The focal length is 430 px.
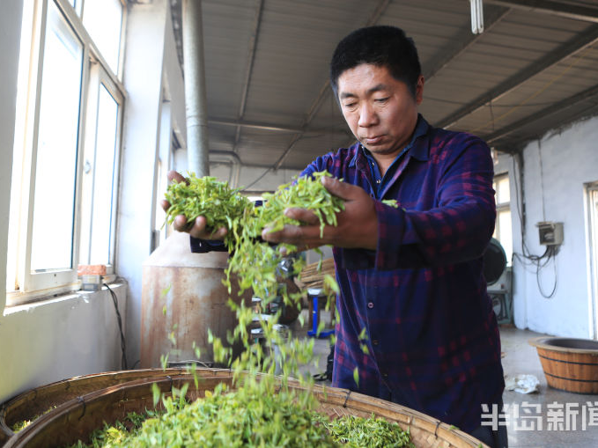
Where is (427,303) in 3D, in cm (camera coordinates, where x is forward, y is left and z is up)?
(147, -44, -27)

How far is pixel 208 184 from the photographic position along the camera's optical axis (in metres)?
1.28

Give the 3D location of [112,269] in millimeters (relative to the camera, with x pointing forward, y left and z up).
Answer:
(4349, 1913, -469)

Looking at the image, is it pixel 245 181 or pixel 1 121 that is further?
pixel 245 181

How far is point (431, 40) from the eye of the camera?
19.7 feet

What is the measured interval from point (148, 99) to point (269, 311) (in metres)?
4.28

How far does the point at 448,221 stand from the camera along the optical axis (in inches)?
39.3

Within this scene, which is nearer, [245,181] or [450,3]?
[450,3]

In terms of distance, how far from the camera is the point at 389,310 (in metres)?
1.49

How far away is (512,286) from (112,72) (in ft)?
32.3

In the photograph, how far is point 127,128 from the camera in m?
4.65

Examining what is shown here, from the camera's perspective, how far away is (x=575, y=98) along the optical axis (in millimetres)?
7430

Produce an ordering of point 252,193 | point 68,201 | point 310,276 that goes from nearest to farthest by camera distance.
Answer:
point 68,201, point 310,276, point 252,193

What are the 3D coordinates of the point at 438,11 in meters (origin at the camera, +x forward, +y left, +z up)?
(5.33, -1.74, 2.65)

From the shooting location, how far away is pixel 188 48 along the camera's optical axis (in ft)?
15.2

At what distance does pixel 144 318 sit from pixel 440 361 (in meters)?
2.56

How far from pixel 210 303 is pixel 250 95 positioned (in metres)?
6.20

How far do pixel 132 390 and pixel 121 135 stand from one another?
3.66 m

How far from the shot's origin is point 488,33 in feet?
18.5

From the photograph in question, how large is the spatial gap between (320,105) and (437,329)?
7.66 m

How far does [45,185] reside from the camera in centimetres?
271

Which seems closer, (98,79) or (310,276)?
(98,79)

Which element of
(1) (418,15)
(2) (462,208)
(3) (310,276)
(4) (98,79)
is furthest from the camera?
(3) (310,276)
